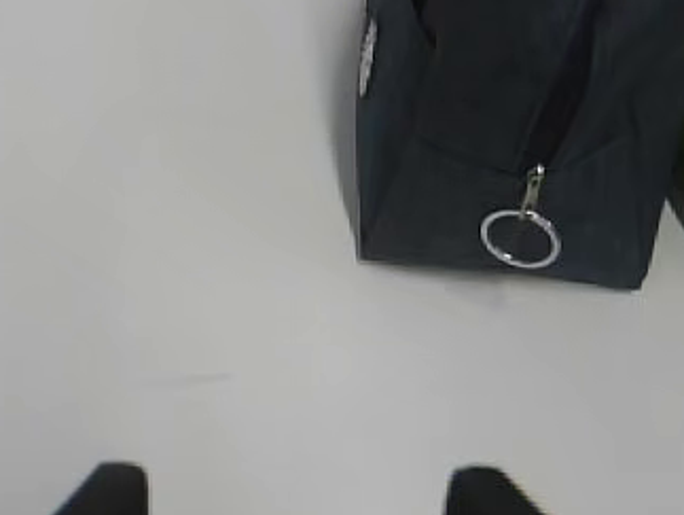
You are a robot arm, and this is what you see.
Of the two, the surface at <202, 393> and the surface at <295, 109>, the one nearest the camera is the surface at <202, 393>.
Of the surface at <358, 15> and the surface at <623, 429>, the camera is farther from the surface at <358, 15>.
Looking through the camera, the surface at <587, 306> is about 43 centimeters away.
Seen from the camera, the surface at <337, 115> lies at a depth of 50 centimeters.
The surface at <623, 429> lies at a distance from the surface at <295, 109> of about 21 centimeters.
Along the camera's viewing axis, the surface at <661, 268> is 44 centimeters out.
